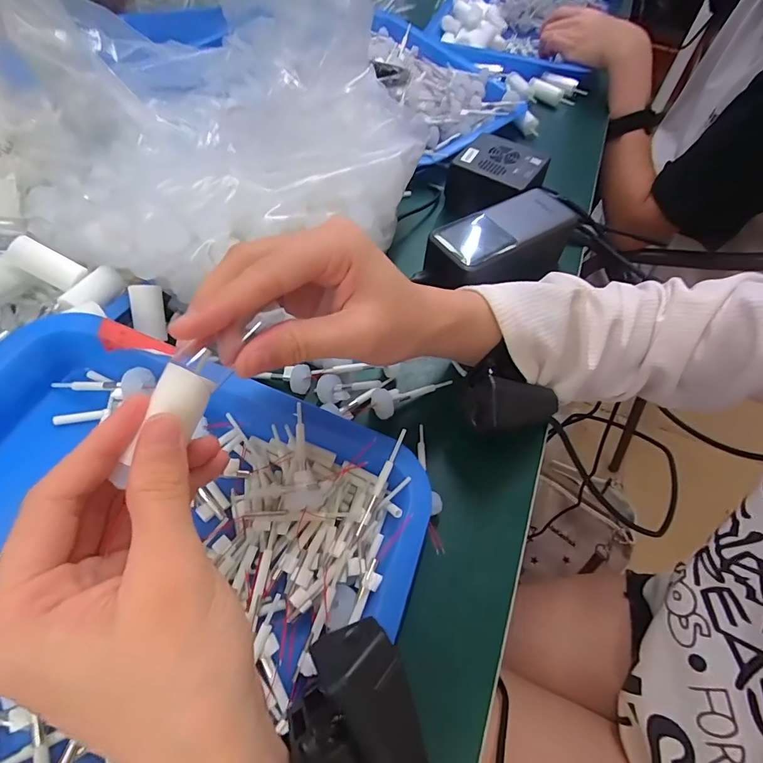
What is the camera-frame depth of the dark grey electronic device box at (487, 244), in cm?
36.1
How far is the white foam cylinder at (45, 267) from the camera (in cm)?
28.4
